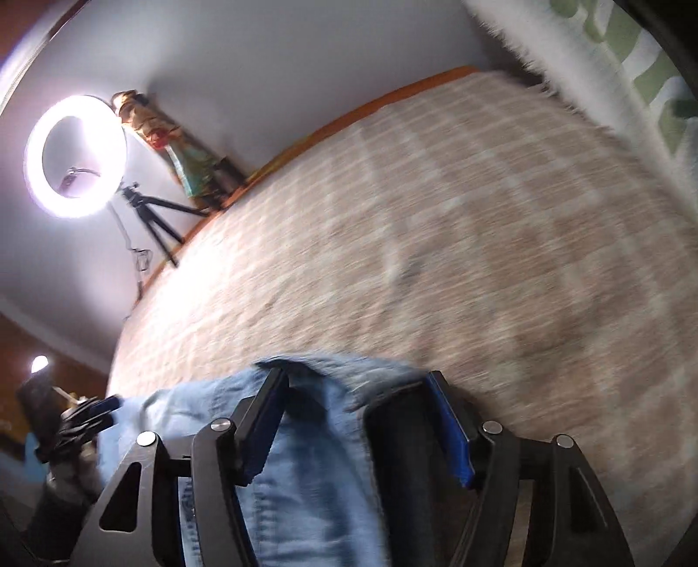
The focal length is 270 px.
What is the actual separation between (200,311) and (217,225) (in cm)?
18.8

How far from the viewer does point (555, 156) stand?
13.2cm

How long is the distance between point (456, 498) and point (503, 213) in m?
0.158

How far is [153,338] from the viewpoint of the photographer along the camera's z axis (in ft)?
1.238

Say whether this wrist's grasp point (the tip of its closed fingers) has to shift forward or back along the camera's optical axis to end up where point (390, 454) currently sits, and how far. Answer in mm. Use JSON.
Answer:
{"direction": "back", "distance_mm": 26}

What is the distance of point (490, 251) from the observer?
13.5 centimetres

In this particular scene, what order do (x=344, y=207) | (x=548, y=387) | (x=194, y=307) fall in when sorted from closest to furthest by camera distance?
(x=548, y=387) → (x=344, y=207) → (x=194, y=307)

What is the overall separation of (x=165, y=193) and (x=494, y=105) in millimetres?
597

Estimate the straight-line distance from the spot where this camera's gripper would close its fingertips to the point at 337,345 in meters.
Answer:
0.036

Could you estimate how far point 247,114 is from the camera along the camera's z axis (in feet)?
1.167

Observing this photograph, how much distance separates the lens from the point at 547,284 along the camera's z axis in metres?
0.109

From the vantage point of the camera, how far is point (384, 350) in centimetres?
14.4

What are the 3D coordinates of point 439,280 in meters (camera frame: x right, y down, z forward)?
(0.050, -0.012, 0.145)

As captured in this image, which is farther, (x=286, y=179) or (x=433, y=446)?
(x=286, y=179)

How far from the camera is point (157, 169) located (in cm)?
38.2

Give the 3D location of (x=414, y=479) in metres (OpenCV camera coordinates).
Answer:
(0.027, 0.078, 0.097)

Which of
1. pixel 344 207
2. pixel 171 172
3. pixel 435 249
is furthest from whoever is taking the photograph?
pixel 171 172

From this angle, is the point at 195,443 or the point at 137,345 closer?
the point at 195,443

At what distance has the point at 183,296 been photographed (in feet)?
1.165

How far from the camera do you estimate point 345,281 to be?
0.183 m

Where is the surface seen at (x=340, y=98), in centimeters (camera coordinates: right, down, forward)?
(-1.8, -34.2, 35.6)

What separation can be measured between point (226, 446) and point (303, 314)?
13.0 centimetres

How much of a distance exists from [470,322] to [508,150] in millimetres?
148

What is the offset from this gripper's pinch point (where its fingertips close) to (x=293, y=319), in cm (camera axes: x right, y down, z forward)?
(-4.4, -2.3, 6.5)

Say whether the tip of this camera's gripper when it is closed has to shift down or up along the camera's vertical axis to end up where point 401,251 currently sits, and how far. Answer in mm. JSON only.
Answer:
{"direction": "up", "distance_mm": 69}

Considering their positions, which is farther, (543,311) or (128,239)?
(128,239)

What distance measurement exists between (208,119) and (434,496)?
1.852 feet
